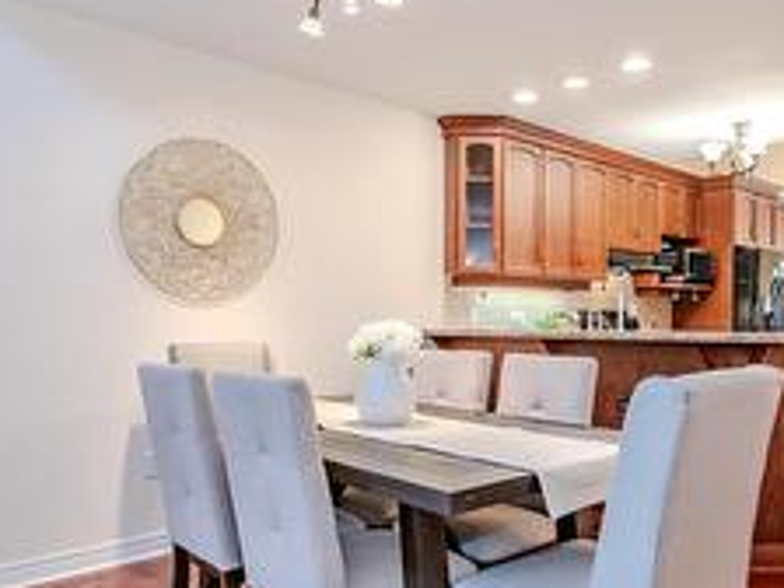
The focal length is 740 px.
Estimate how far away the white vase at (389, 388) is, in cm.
253.9
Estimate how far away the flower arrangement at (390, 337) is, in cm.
252.9
